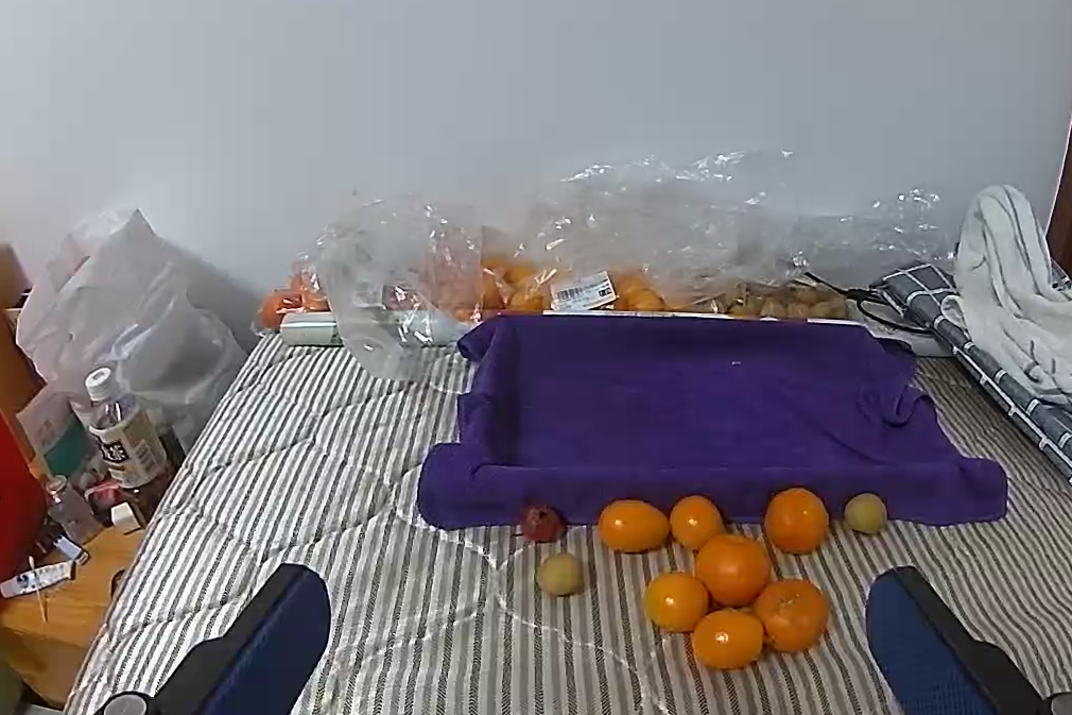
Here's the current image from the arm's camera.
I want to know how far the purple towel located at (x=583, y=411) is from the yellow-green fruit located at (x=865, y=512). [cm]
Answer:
Around 22.2 centimetres.
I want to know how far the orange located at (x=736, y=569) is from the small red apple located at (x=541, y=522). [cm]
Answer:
Around 12.0 centimetres.
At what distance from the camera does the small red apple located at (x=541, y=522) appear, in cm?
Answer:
It's 38.5 centimetres away.
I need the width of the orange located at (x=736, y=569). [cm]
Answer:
4.0 centimetres
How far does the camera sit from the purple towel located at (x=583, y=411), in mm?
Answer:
Depth: 501 millimetres.
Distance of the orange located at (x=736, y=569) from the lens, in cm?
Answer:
The depth is 33.6 centimetres.
